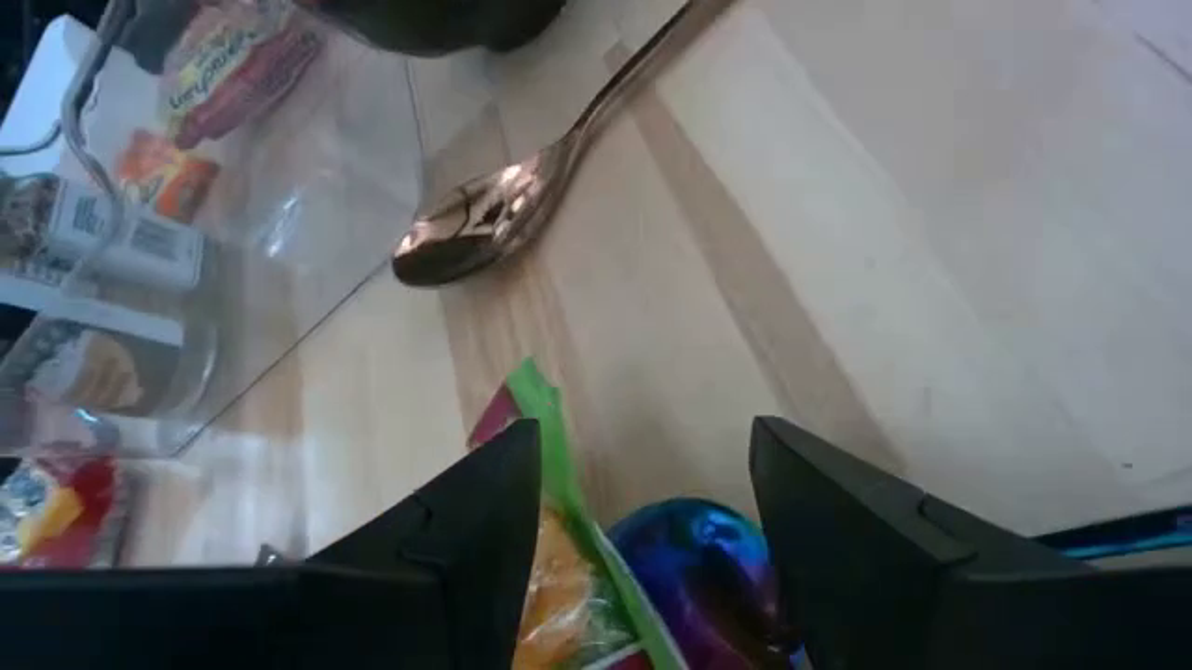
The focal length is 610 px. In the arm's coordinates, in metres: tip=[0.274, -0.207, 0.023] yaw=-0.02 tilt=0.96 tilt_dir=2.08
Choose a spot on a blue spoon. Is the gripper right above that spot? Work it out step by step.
Blue spoon: pixel (699, 548)
Where the gripper would land: (733, 477)
Error right in the image ≈ 0.000 m
Error up in the image ≈ -0.017 m
Image right, in the arm's axes = (cos(yaw), sin(yaw)) = (cos(-0.02), sin(-0.02)) = (1.000, -0.020)
Image up, in the arm's axes = (-sin(yaw), cos(yaw)) = (0.020, 1.000)
Move = error right · image right + error up · image up = 0.000 · (1.000, -0.020) + (-0.017) · (0.020, 1.000) = (0.000, -0.017) m
Goal = tip + move = (0.274, -0.207) + (0.000, -0.017) = (0.274, -0.224) m
Distance to move = √(0.000² + (-0.017)²) = 0.017 m
Lined up (within 0.02 m)? 0.017 < 0.02, so yes
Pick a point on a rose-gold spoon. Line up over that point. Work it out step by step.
Rose-gold spoon: pixel (474, 213)
Where the gripper would land: (733, 477)
Error right in the image ≈ -0.067 m
Error up in the image ≈ 0.087 m
Image right, in the arm's axes = (cos(yaw), sin(yaw)) = (cos(-0.02), sin(-0.02)) = (1.000, -0.020)
Image up, in the arm's axes = (-sin(yaw), cos(yaw)) = (0.020, 1.000)
Move = error right · image right + error up · image up = -0.067 · (1.000, -0.020) + 0.087 · (0.020, 1.000) = (-0.065, 0.088) m
Goal = tip + move = (0.274, -0.207) + (-0.065, 0.088) = (0.209, -0.119) m
Distance to move = √((-0.065)² + 0.088²) = 0.109 m
Lined up before moving (within 0.02 m)? 0.109 ≥ 0.02, so no
